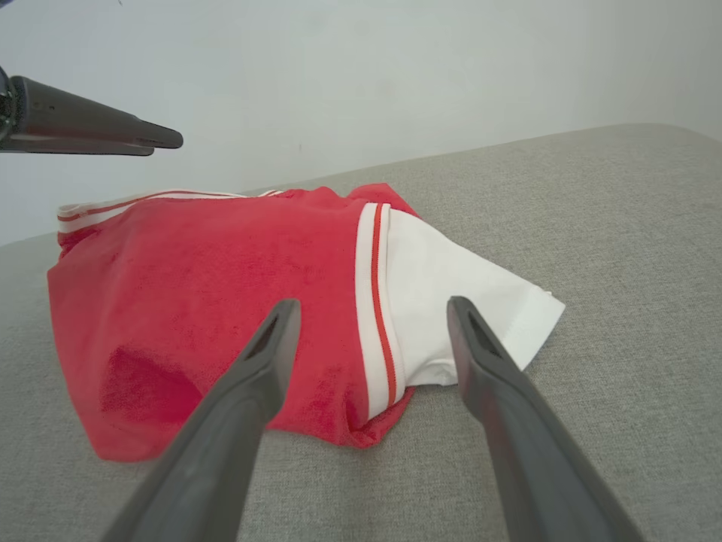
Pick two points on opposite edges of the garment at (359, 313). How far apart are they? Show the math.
Actual span ≈ 28.6 cm
Endpoints: (54, 331), (559, 302)
Span in pixels = √((559 − 54)² + (331 − 302)²) = 506 px
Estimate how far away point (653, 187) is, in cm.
29.2
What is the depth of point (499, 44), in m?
0.538
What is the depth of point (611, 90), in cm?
57.3
